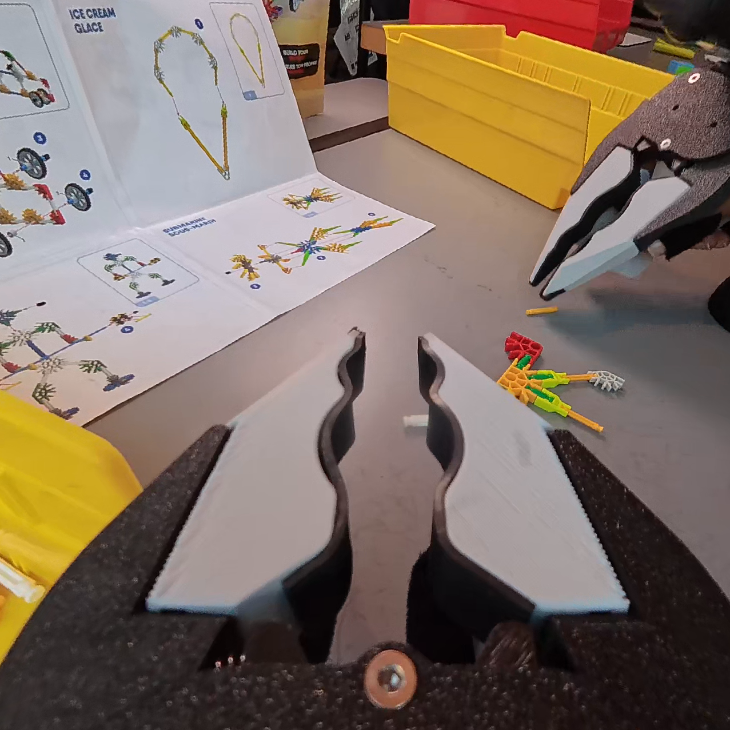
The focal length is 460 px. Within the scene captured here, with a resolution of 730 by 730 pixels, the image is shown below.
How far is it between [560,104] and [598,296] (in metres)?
0.184

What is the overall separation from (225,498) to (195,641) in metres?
0.025

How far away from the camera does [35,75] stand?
30.3 cm

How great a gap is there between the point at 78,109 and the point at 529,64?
0.556 meters

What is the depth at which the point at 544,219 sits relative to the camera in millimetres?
448

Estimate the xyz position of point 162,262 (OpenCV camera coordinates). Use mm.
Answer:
(-141, -71, 343)

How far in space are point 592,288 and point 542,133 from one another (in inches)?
6.79

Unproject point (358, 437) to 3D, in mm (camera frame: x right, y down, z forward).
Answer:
(-2, 39, 239)

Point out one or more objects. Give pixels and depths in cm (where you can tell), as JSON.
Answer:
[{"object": "folded instruction sheet", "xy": [118, 106], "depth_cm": 34.3}, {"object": "yellow bin", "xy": [486, 118], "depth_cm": 47.9}, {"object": "small yellow rod", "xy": [541, 311], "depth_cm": 32.9}, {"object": "grey table", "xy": [682, 522]}, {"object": "short white rod", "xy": [413, 421], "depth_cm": 24.6}]

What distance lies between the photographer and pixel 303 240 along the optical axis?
1.255 feet

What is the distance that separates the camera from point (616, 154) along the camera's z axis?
0.303 m

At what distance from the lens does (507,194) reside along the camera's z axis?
1.596 ft

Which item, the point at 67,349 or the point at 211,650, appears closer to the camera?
the point at 211,650

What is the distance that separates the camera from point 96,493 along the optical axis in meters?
0.113

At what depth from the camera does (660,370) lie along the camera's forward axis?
29.2 centimetres

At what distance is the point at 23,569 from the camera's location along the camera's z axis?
0.581 ft
